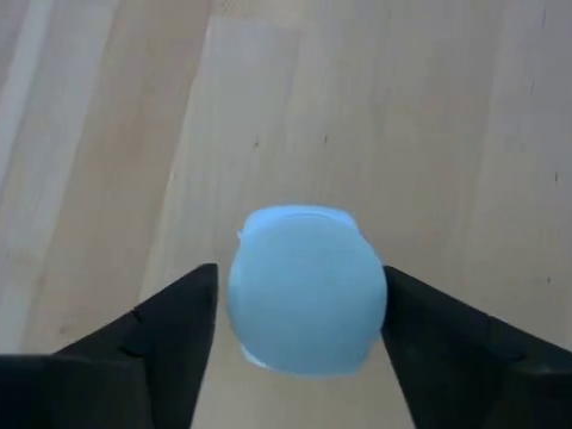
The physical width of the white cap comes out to 1.5 inches.
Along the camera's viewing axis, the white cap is 3.7 inches out.
